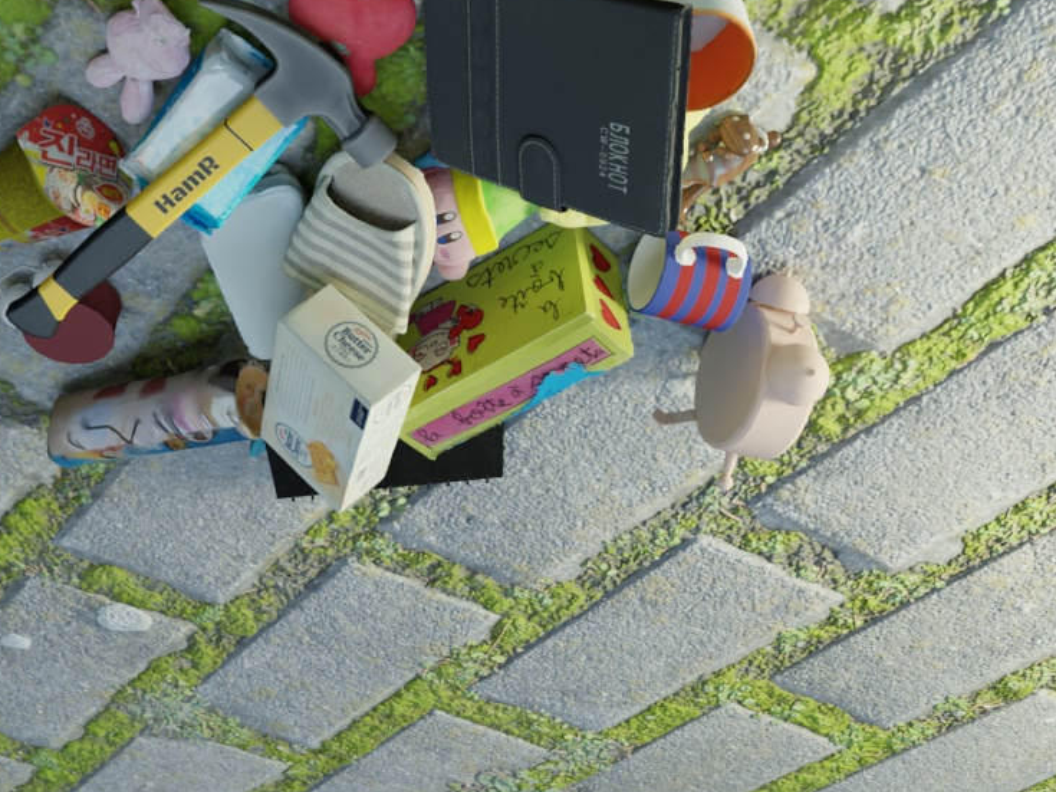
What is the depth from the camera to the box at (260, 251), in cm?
112.7
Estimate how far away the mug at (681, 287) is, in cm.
107.5
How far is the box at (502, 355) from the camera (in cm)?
112.2
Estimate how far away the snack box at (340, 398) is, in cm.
108.1
